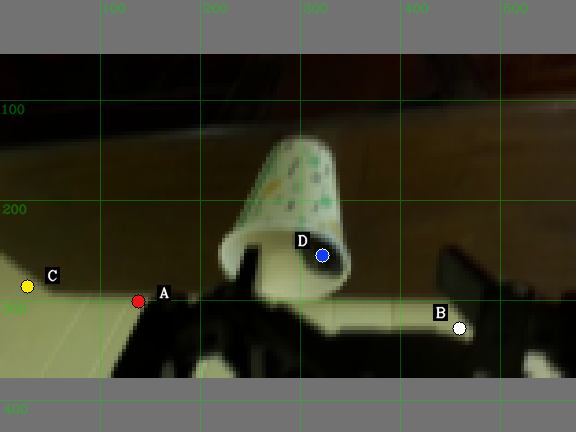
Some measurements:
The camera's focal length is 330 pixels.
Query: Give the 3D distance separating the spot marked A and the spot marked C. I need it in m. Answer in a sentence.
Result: The estimated distance from the spot marked C to the spot marked A is 0.256 m.
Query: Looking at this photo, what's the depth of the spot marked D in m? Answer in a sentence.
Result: The depth of the spot marked D is 0.204 m.
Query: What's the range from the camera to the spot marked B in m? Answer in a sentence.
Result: The spot marked B lies at roughly 0.430 m from the camera.
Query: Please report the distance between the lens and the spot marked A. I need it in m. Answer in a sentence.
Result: From where the picture was taken, the spot marked A is about 0.555 m away.
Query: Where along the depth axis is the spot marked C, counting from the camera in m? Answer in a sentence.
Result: In this image, the depth of the spot marked C is roughly 0.630 m.
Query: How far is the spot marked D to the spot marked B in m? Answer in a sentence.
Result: The actual distance between the spot marked D and the spot marked B is close to 0.326 m.
